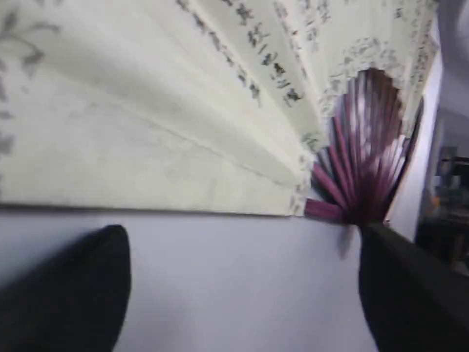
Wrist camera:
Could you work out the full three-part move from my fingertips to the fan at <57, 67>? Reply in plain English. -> Shift 42 millimeters to the left, 53 millimeters up and 6 millimeters back.
